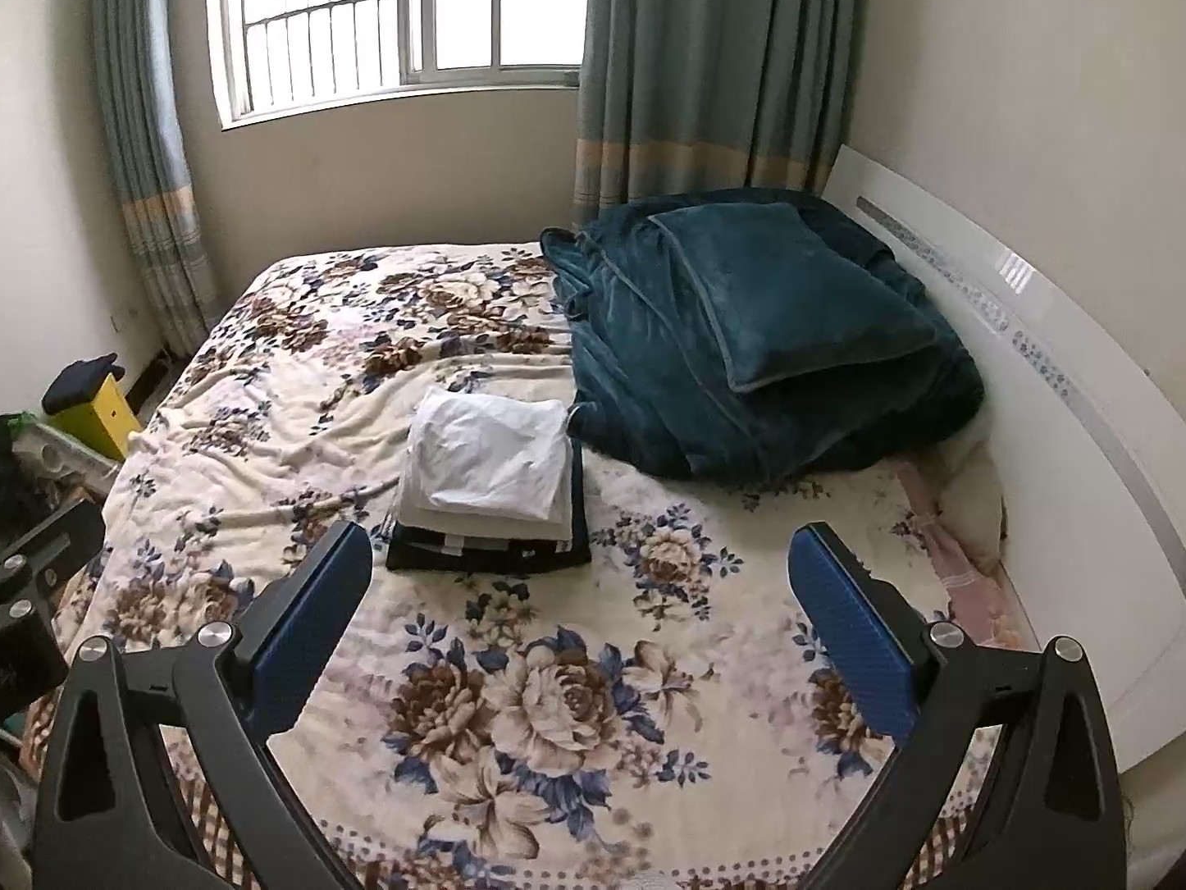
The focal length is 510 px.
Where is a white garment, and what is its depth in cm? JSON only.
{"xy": [484, 458], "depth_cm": 77.0}
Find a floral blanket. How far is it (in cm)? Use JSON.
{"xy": [644, 714], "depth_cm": 61.0}
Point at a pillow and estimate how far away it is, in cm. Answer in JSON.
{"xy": [785, 303], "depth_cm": 87.9}
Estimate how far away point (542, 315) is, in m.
1.319
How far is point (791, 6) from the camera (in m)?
1.240
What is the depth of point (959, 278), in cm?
99.7
